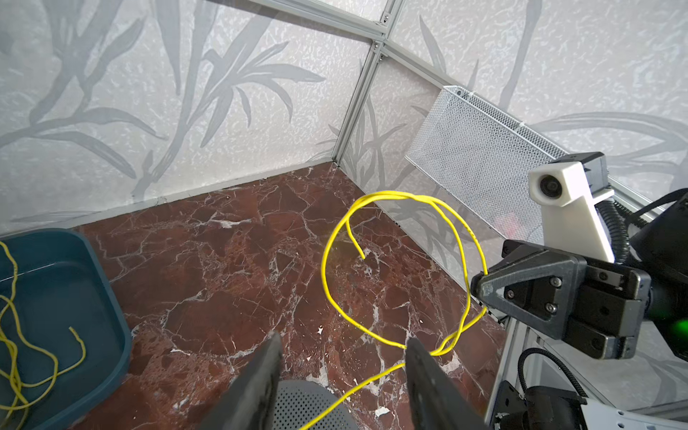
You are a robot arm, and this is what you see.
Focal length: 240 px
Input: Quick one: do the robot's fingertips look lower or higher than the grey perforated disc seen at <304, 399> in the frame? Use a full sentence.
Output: The robot's fingertips are higher in the frame.
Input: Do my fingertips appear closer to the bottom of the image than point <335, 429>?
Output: No.
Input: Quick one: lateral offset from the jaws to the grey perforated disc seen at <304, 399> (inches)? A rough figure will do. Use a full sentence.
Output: The TCP must translate sideways to align with the grey perforated disc seen at <304, 399>, by 2 in left.
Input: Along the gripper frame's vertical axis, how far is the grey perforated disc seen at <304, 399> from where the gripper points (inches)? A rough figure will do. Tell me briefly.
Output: Move 10 in down.
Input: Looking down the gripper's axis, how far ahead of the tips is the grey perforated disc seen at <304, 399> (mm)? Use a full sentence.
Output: The axial distance from the jaws to the grey perforated disc seen at <304, 399> is 123 mm.
